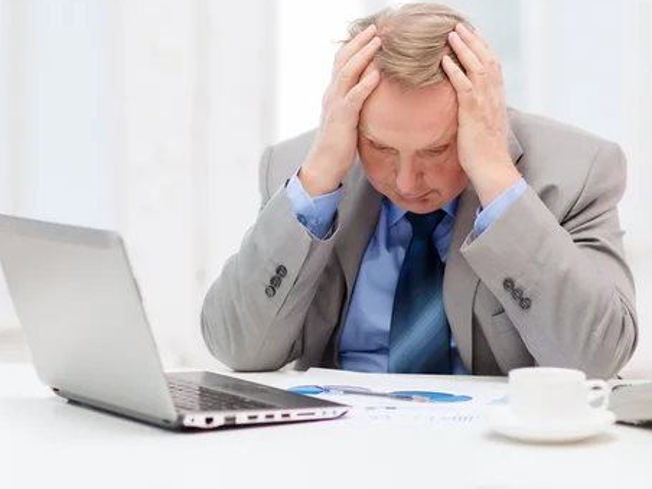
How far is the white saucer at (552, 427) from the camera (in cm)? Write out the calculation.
Edges: (488, 422), (614, 424)
Physical size: about 13.2 cm
Size in the image = sqrt((614 - 488)^2 + (424 - 422)^2) = 126 px
Focal length: about 2140 px
Distance from the camera = focal length * physical size / size in the image = 2140 * 13.2 / 126 = 224.2 cm
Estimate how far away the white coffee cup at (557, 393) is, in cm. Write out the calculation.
Edges: (508, 393), (608, 393)
Physical size: about 10.5 cm
Size in the image = 608 - 508 = 100 px
Distance from the camera = focal length * physical size / size in the image = 2140 * 10.5 / 100 = 224.7 cm
